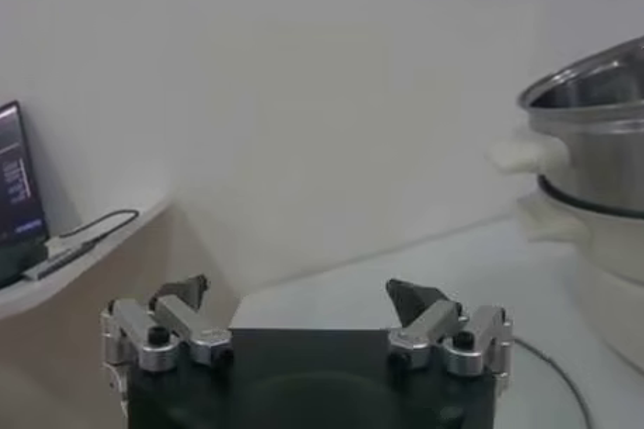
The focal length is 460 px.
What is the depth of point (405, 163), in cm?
69.3
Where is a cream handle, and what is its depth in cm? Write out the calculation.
Location: (549, 222)
Edges: (537, 241), (560, 208)
Span in the image = √((560 − 537)² + (241 − 208)²) = 40 px
Real span ≈ 3.2 cm
Depth = focal length × real span ÷ span in the image = 460 × 3.2 ÷ 40 = 36.8 cm
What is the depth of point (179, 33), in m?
0.717
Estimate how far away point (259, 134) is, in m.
0.726
